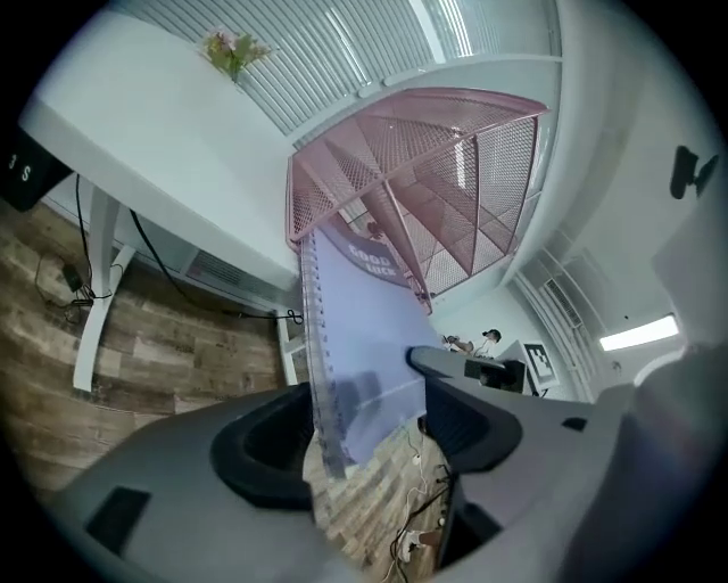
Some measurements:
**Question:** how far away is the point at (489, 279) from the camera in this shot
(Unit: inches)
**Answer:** 88.0

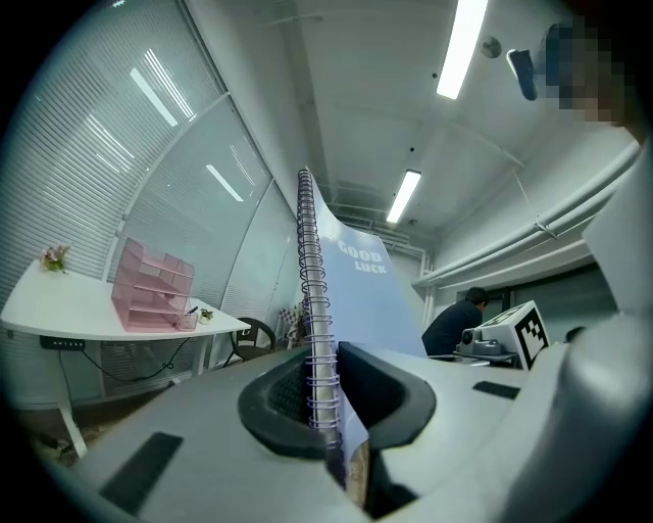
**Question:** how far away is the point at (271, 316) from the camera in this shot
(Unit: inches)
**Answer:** 97.9

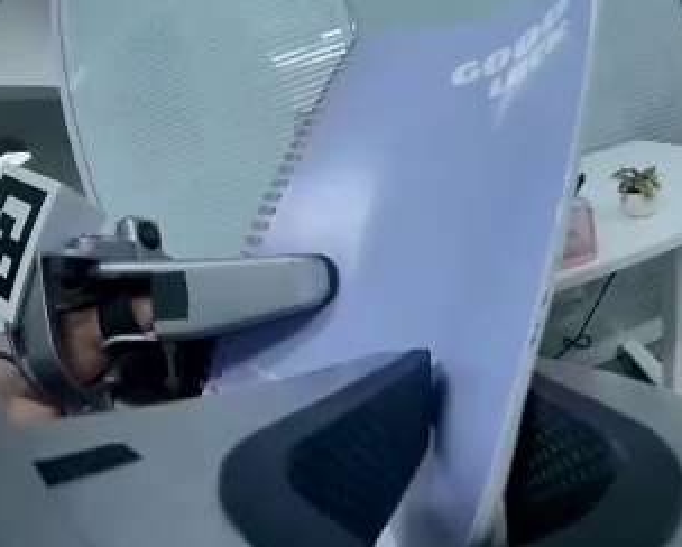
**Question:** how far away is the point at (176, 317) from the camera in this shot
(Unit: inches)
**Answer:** 5.5

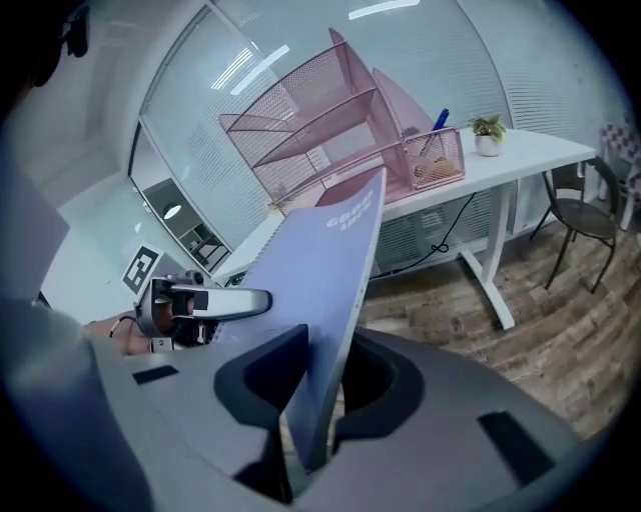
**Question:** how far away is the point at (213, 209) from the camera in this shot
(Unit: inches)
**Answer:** 40.5

